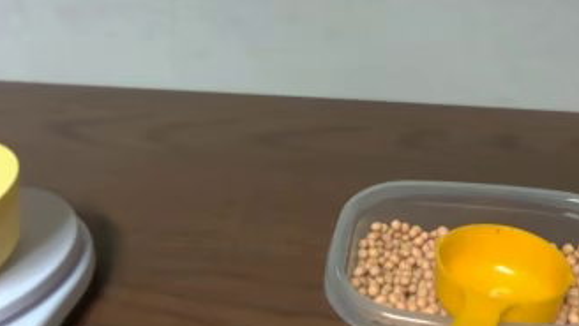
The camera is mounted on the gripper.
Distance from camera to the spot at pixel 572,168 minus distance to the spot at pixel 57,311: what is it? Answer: 147 mm
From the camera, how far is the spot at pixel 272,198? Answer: 458 mm
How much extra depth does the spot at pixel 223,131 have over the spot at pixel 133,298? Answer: 201 mm
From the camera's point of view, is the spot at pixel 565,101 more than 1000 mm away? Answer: No
